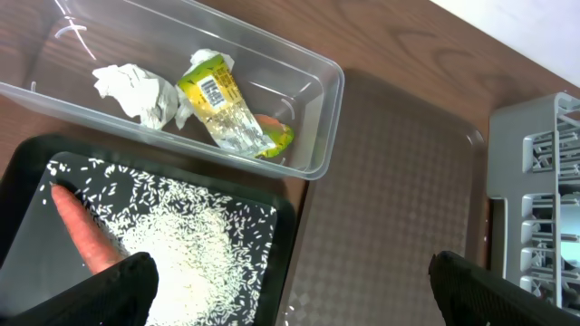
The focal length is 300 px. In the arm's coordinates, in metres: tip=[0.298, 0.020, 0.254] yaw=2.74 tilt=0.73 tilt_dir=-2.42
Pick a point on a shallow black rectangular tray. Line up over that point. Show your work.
Shallow black rectangular tray: at (275, 222)
Where the gripper would land: (209, 232)
Offset right in the picture: about 0.081 m
Offset up in the picture: about 0.012 m
Picture right, in the arm's axes = (cos(yaw), sin(yaw)) = (cos(2.74), sin(2.74)) = (-0.920, 0.391)
Picture up, in the arm's axes = (-sin(yaw), cos(yaw)) = (-0.391, -0.920)
Move = offset right * picture right + offset up * picture up = 0.081 * (-0.920, 0.391) + 0.012 * (-0.391, -0.920) = (-0.079, 0.021) m
Goal = tip + move = (0.298, 0.020) + (-0.079, 0.021) = (0.219, 0.041) m
Length of the move = sqrt((-0.079)^2 + 0.021^2) = 0.082 m
Lined up before moving (within 0.02 m)? 0.082 >= 0.02, so no
